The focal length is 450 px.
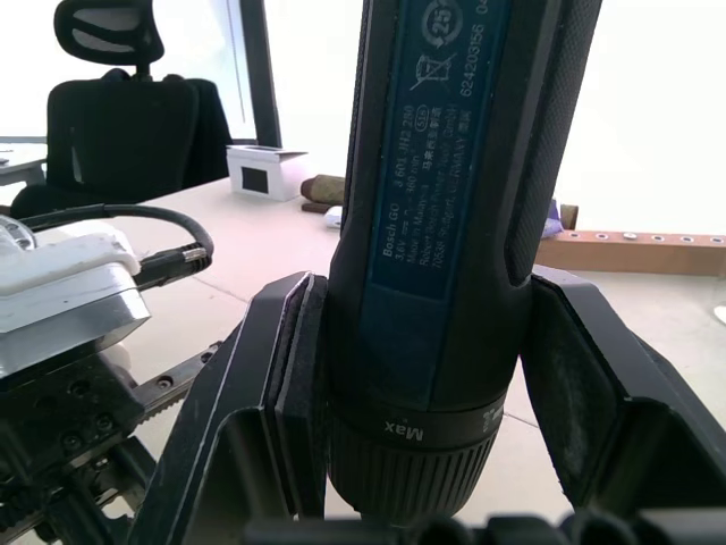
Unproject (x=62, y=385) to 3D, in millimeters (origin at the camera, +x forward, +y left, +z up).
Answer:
(131, 90, -35)

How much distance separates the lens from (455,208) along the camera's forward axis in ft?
0.216

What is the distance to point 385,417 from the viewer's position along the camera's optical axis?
82mm

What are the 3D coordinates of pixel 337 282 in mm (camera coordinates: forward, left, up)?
(78, 5, -2)

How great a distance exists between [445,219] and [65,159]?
134.6cm

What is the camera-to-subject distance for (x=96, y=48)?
3.520ft

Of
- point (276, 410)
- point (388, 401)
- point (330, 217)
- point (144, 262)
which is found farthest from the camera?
point (330, 217)

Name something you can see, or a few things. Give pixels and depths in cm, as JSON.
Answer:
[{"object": "black barrel", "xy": [454, 204], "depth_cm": 6.6}]

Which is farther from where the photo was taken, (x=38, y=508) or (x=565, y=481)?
(x=38, y=508)

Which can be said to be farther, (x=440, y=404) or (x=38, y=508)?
(x=38, y=508)

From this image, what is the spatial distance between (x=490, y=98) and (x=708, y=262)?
1.635ft

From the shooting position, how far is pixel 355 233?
7.3 cm

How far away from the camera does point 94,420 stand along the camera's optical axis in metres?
0.133

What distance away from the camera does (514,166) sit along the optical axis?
0.064m

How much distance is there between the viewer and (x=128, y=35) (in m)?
1.081

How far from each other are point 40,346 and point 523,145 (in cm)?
10.8

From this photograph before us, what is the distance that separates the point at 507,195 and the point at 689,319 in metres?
0.394

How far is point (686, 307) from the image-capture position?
0.385 m
